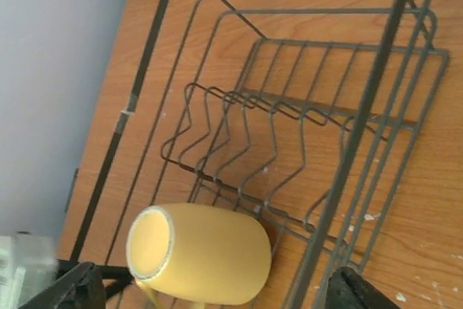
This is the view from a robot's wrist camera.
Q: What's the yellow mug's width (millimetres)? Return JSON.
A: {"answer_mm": 116}
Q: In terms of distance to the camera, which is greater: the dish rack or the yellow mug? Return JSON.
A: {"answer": "dish rack"}
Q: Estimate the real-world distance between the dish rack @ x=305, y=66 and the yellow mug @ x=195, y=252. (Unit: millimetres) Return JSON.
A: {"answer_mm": 209}
